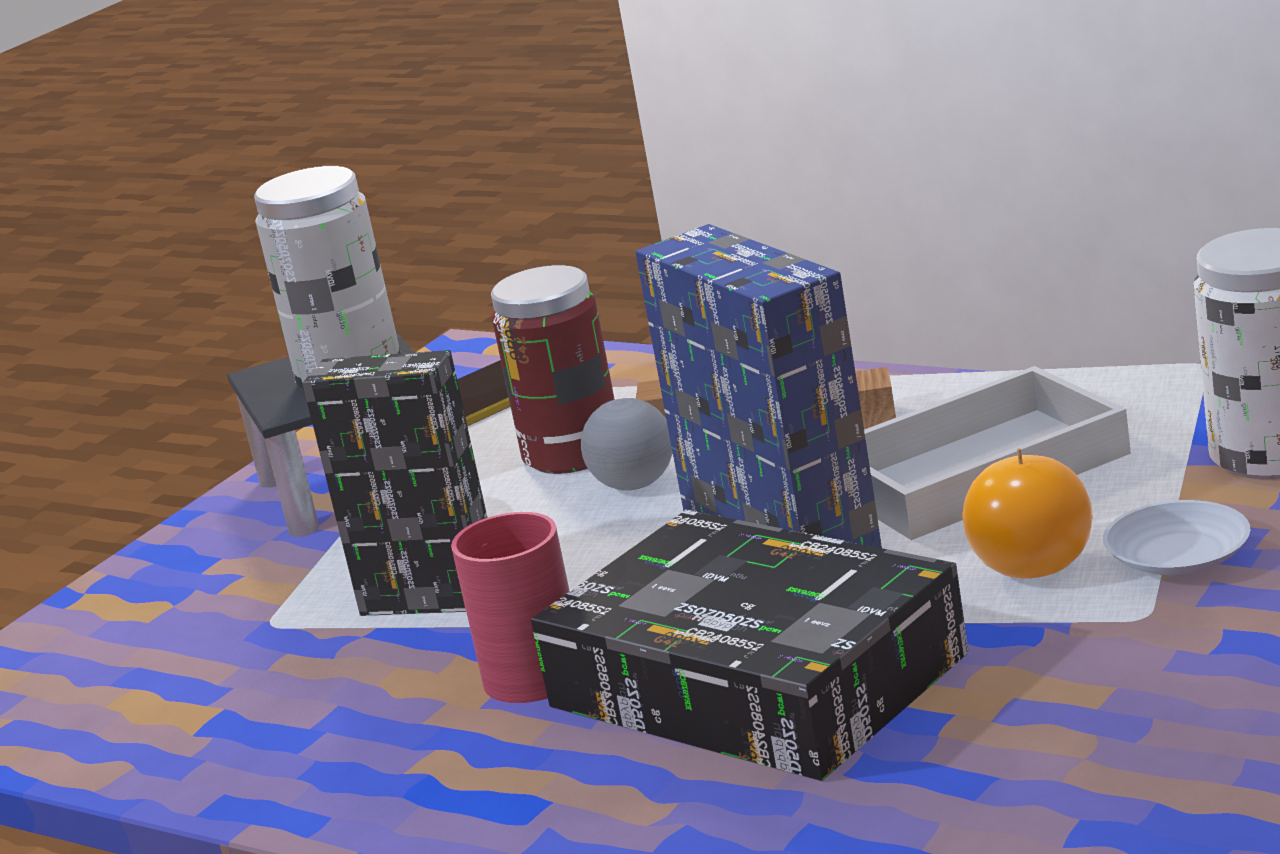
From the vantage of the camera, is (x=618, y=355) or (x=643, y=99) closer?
(x=618, y=355)

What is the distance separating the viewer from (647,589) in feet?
4.99

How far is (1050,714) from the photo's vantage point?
1.43 m

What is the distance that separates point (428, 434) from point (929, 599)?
1.174 ft

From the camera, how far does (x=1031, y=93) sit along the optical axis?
2.17 meters

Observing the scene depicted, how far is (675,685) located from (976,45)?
3.010 feet

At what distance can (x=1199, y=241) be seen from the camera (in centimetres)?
214.6

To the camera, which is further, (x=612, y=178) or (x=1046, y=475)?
(x=612, y=178)

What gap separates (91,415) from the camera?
4.23m

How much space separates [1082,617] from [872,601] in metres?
0.15

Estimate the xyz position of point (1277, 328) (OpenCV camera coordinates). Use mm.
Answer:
(408, -63, 1597)

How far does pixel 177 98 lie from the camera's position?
20.098ft

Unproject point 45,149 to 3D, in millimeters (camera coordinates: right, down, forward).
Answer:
(-1405, -656, 5899)

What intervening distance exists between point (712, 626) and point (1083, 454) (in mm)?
366

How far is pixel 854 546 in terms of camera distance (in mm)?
1524

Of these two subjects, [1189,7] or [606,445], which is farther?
[1189,7]

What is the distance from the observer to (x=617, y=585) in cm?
153.1
